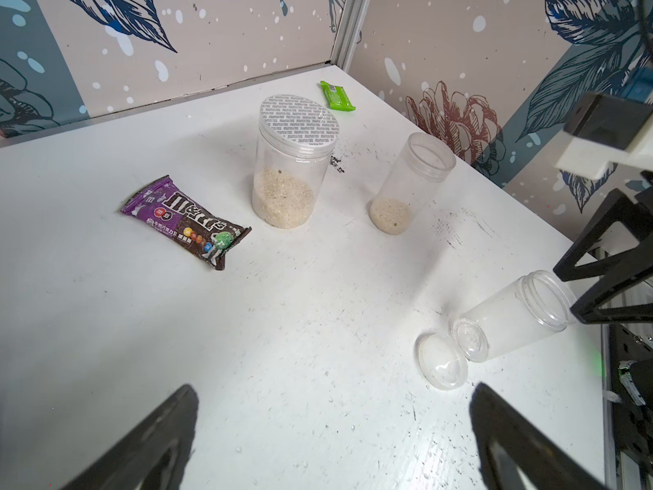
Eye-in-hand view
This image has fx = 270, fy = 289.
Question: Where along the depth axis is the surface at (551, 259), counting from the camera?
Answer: Roughly 19.5 inches from the viewpoint.

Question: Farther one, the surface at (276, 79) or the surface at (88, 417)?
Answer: The farther one is the surface at (276, 79).

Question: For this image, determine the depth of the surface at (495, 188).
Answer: It's roughly 22.6 inches from the lens.

